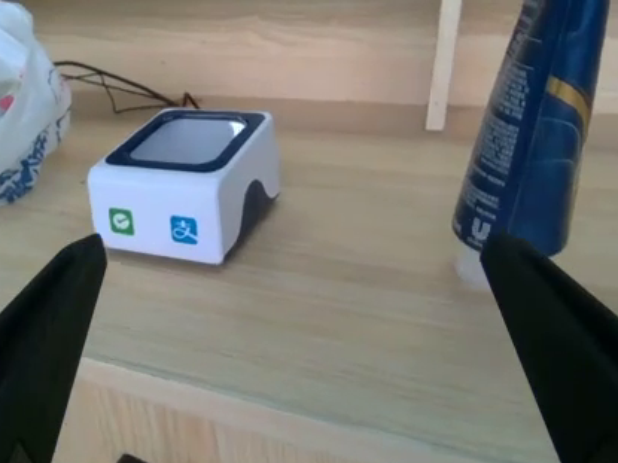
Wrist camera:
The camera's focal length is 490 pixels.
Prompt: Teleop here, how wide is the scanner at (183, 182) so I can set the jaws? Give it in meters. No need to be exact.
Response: about 0.14 m

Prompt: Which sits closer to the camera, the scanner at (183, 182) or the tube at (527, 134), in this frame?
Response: the tube

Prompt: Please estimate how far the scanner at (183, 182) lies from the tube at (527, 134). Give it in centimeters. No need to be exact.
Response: about 18 cm

